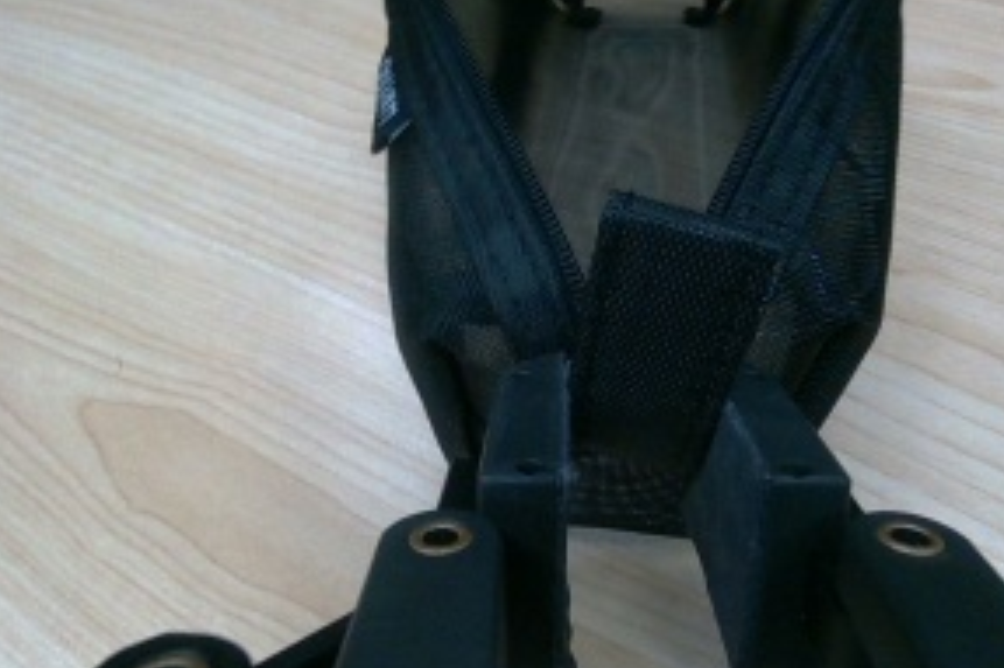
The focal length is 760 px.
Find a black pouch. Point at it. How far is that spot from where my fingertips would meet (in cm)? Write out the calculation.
Where the fingertips would meet: pixel (615, 432), depth ≈ 11.2 cm
Black pouch: pixel (641, 152), depth ≈ 21.6 cm
Ahead = object depth − fingertip depth = 21.6 − 11.2 = 10.4 cm
Right of the fingertips ≈ 1.6 cm
Down from the fingertips ≈ -7.3 cm
Straight-line distance = √(ahead² + right² + down²) = √(10.4² + 1.6² + (-7.3)²) = 12.8 cm
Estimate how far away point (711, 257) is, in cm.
7.4
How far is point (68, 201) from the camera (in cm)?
21.2
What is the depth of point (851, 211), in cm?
9.4
